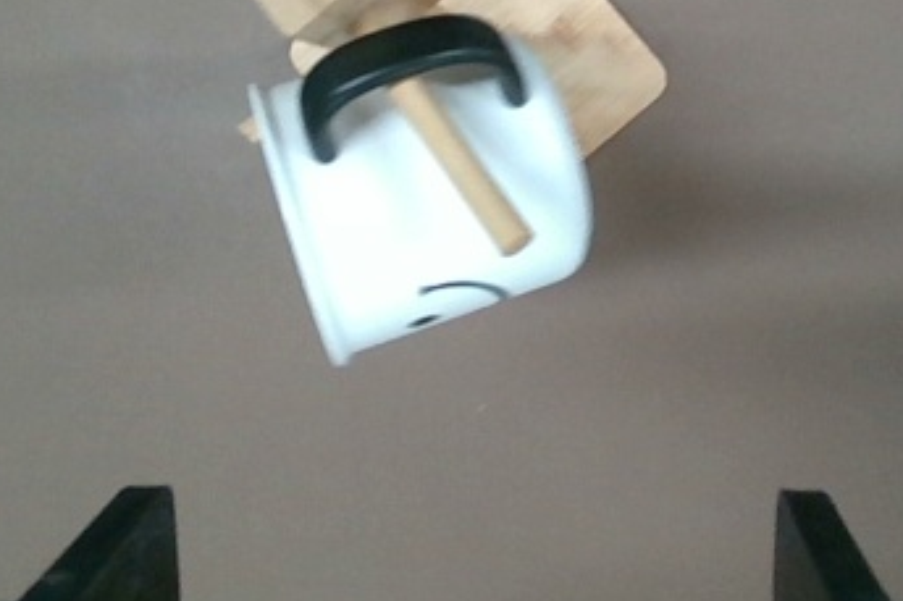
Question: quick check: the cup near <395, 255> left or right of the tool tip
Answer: That's left.

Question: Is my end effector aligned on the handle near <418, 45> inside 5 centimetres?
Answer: nope

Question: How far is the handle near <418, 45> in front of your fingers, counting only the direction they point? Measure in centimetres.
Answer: Estimated 11.2 centimetres.

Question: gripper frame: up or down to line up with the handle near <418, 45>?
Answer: It's up in the gripper's frame.

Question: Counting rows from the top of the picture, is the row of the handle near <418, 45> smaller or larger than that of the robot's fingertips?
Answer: The row number is smaller for the handle near <418, 45>.

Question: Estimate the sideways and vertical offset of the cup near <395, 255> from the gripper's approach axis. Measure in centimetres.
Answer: You'd move 3.3 centimetres to the left and 2.2 centimetres up.

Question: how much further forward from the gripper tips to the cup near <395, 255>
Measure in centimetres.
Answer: 13.9 centimetres in the pointing direction.

